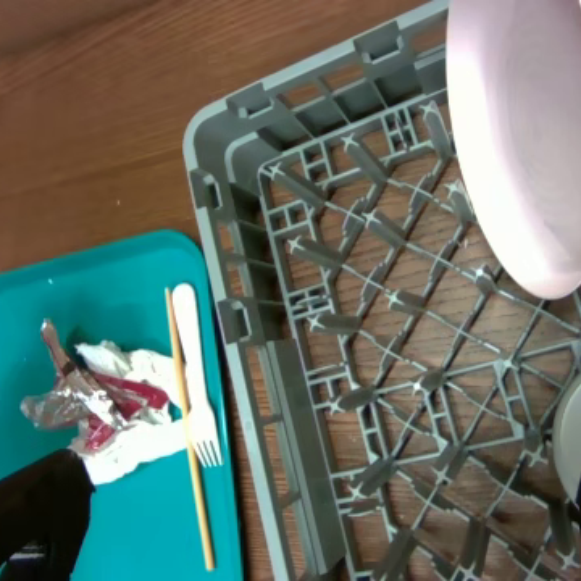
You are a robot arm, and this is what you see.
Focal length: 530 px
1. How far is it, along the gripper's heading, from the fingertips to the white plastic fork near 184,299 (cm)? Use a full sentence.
For the fingertips to be even with the white plastic fork near 184,299, the arm must advance 34.1 centimeters.
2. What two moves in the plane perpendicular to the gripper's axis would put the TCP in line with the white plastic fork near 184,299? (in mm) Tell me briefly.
You'd move 132 millimeters left and 128 millimeters down.
